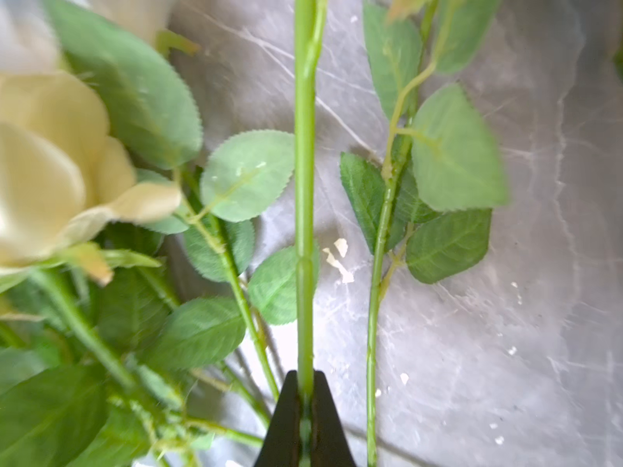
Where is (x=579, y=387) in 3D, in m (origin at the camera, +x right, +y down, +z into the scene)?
(0.146, 0.079, 0.149)

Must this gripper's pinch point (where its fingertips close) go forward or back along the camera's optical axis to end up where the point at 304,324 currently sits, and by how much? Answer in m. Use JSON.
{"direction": "back", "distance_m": 0.022}

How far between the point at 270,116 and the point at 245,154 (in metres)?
0.039

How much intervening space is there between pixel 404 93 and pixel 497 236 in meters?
0.084

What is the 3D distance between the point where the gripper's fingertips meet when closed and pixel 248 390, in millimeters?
88

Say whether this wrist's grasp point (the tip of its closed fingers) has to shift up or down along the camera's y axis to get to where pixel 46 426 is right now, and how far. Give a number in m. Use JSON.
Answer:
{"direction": "down", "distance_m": 0.019}

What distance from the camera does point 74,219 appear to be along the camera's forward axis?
0.234ft

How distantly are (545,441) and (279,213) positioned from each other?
0.194m

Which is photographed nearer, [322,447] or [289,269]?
[322,447]

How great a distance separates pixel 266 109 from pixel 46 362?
14.9 cm

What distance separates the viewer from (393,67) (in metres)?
0.128

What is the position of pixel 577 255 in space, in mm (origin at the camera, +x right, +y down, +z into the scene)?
(137, 11, 141)

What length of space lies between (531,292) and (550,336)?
1.00 inches

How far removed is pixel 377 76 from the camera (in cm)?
13.1

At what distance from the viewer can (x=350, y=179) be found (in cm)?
13.2

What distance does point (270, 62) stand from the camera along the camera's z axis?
0.454ft

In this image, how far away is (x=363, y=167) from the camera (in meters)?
0.131

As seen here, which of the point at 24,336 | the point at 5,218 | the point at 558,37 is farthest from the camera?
the point at 558,37

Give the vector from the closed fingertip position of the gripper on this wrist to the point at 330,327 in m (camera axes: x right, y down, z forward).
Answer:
(0.015, 0.001, 0.060)

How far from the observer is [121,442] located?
115mm

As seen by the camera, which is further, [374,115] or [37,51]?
[374,115]

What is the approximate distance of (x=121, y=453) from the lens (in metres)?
0.114

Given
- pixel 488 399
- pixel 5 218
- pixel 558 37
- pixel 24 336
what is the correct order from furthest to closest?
pixel 488 399
pixel 558 37
pixel 24 336
pixel 5 218

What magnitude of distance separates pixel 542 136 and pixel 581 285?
7.5 centimetres

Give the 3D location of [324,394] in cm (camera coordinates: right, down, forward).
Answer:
(0.4, 4.6, 8.1)

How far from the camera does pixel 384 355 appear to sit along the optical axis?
15.5cm

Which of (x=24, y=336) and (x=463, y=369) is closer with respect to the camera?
(x=24, y=336)
